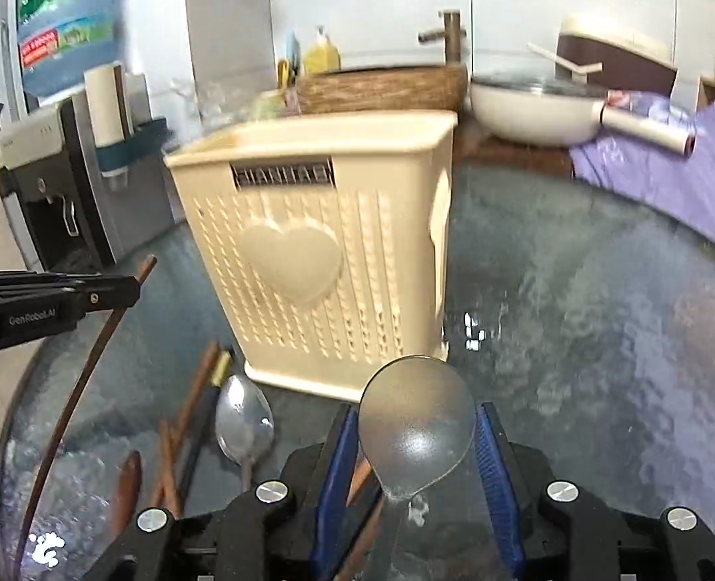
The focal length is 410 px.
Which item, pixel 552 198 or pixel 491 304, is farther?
pixel 552 198

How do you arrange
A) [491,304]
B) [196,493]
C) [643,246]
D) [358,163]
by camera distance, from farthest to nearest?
[643,246], [491,304], [196,493], [358,163]

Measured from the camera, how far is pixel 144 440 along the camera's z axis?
239 millimetres

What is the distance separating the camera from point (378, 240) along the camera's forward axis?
0.177 meters

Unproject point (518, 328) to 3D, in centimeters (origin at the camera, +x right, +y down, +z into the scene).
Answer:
(12.0, 2.8, 28.8)

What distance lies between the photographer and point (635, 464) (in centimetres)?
17.5

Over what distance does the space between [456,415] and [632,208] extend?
486 millimetres

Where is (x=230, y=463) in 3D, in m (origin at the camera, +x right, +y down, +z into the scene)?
(-0.078, 0.100, 0.220)

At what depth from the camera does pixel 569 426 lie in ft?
0.681

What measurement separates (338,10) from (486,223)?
94.6 cm

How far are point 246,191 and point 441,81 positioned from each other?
2.249 ft

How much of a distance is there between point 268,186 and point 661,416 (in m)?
0.262

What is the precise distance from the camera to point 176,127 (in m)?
0.879

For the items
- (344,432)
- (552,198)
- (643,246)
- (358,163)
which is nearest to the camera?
(344,432)

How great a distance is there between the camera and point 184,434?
0.239m

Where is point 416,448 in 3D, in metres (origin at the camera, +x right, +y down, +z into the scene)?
(0.018, 0.051, 0.125)

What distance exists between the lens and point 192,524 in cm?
7.0

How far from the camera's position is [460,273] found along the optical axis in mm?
362

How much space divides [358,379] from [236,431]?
7.9 cm

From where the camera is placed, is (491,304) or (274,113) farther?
(274,113)

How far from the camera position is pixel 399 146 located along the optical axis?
0.485ft

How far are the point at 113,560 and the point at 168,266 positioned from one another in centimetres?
44.5
